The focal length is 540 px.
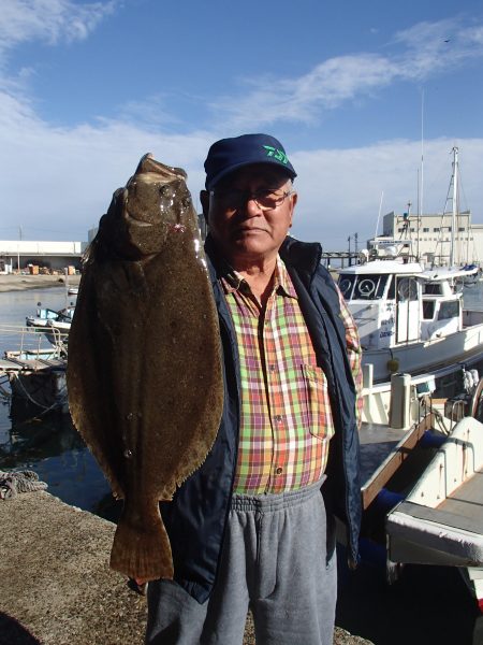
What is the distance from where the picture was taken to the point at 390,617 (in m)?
5.91

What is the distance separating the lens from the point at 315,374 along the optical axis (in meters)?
2.06

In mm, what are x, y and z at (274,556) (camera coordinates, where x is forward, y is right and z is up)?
(1947, 119, -845)

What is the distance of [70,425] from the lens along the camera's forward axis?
51.4 feet

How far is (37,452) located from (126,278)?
1326 cm

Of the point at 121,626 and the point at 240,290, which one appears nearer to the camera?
the point at 240,290

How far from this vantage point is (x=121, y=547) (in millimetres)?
1805

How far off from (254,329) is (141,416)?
1.78 ft

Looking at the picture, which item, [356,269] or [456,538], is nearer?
[456,538]

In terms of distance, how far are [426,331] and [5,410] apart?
13.1 meters

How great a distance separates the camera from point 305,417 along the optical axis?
6.62 feet

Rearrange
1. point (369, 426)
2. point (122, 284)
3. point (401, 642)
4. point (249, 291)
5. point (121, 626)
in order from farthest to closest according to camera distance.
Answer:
point (369, 426), point (401, 642), point (121, 626), point (249, 291), point (122, 284)

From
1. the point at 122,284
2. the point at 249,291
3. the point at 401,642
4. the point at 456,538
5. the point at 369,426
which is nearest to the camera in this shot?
the point at 122,284

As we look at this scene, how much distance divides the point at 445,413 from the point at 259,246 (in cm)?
725

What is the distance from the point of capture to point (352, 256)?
2055cm

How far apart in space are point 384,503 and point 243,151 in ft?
16.3

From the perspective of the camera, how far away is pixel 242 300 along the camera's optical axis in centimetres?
205

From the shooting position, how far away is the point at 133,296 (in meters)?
1.71

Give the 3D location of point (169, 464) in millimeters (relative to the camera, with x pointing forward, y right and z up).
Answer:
(1774, -239, -469)

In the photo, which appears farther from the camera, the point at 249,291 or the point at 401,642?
the point at 401,642

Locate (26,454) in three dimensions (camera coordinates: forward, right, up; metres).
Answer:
(13.41, -5.36, -3.28)

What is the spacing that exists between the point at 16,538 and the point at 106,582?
99cm

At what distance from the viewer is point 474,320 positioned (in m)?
18.1
